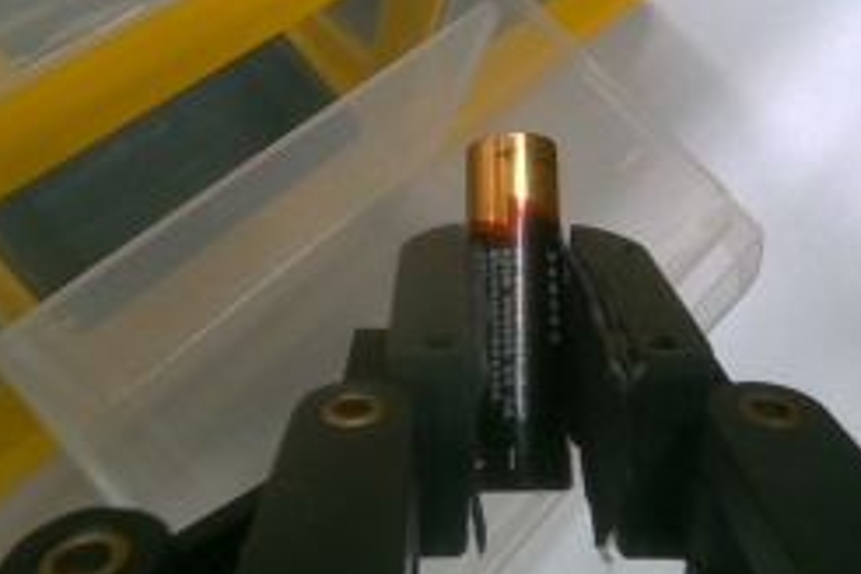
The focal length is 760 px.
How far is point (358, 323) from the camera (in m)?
0.228
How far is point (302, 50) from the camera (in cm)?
22.9
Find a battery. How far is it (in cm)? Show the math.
Position in the image: (512, 225)
Opposite edges: (511, 134), (526, 487)
Size in pixels = sqrt((526 - 511)^2 + (487 - 134)^2) = 353 px
Physical size ≈ 4.1 cm
Depth = focal length * physical size / size in pixels = 760 * 4.1 / 353 = 8.8 cm
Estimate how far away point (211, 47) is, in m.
0.125
